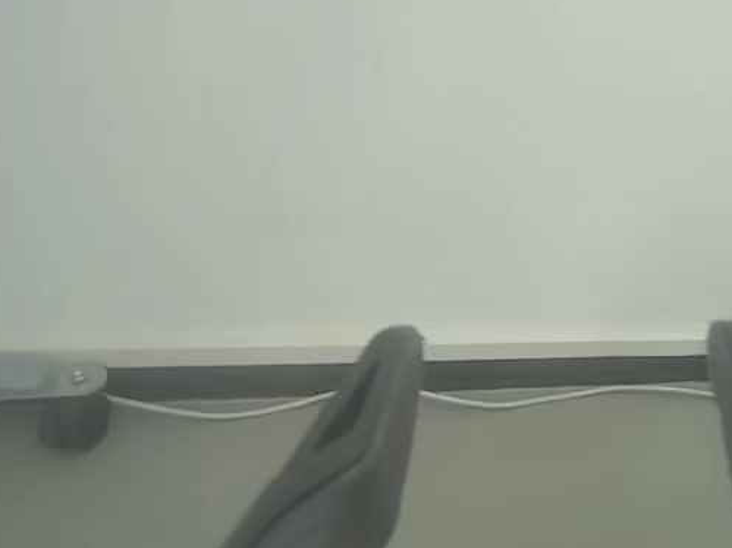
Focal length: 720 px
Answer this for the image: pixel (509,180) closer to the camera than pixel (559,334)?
yes

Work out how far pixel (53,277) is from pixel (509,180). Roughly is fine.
17 in

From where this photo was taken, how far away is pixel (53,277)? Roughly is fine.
31 in

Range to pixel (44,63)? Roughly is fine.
26 in

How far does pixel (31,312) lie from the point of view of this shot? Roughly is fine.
32 in

